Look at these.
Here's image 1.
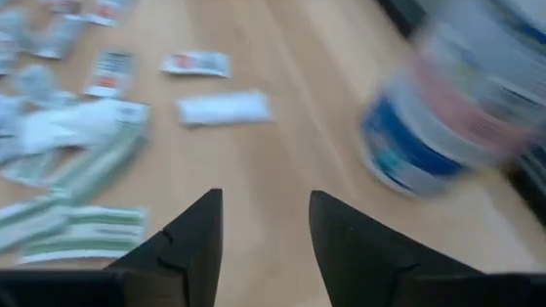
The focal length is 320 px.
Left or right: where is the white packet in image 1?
left
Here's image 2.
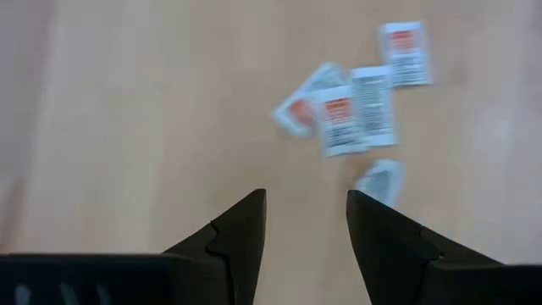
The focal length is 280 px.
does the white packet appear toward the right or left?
right
